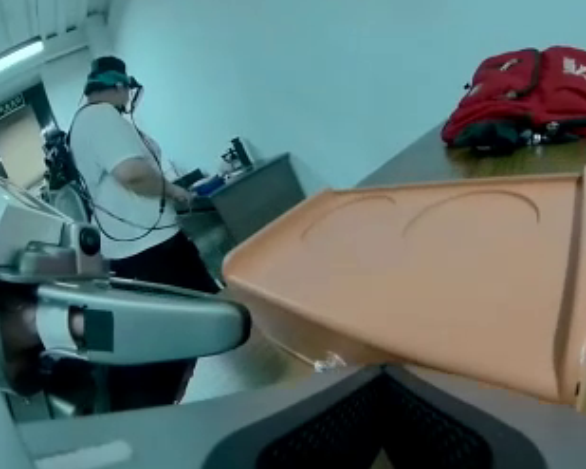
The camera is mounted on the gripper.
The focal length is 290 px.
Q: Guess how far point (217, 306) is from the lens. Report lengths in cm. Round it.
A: Estimated at 15 cm.
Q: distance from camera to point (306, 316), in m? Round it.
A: The camera is 0.15 m from point (306, 316).
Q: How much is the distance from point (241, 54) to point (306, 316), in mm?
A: Close to 1515 mm.
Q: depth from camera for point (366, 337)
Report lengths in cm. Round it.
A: Roughly 12 cm.
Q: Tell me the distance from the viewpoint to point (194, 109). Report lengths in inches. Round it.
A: About 77 in.
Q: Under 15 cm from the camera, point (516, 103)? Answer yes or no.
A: No.
